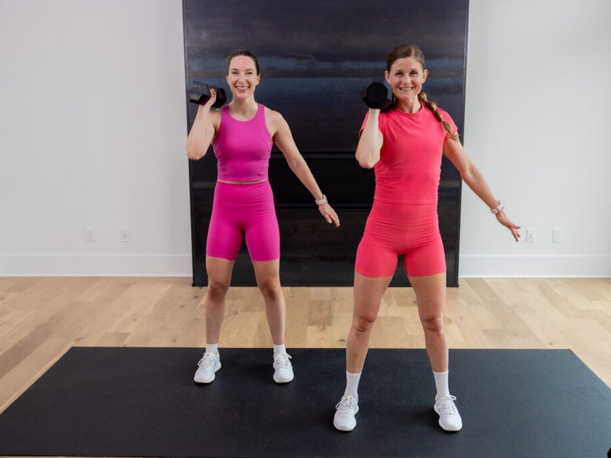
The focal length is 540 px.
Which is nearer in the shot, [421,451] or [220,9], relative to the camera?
[421,451]

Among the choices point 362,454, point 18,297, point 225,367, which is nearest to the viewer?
point 362,454

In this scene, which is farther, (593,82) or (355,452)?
(593,82)

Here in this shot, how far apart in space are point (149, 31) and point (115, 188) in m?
1.25

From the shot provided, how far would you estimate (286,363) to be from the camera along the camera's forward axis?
8.67 feet

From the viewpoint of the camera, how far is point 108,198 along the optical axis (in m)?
4.37

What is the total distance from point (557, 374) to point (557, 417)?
0.44 meters

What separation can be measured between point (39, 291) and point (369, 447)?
3004mm

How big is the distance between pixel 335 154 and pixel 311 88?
20.4 inches

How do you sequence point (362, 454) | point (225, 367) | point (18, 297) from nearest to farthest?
1. point (362, 454)
2. point (225, 367)
3. point (18, 297)

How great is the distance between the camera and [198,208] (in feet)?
13.5

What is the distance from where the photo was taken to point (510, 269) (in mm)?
4376

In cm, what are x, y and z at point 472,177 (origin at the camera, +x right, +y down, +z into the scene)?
(68, -21, 217)

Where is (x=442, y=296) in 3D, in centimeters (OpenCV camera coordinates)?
(53, 26, 208)

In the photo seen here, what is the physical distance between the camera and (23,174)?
4.35 m

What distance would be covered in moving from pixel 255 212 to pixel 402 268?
2.03 m

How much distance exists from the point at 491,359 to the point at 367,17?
2528 millimetres

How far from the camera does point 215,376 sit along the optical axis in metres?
2.64

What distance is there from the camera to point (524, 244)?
4.35 metres

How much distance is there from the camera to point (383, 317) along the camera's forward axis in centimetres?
348

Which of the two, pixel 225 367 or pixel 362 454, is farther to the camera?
pixel 225 367

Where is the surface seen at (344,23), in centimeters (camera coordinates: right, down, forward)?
(28, -150, 390)

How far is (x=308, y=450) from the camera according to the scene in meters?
2.02
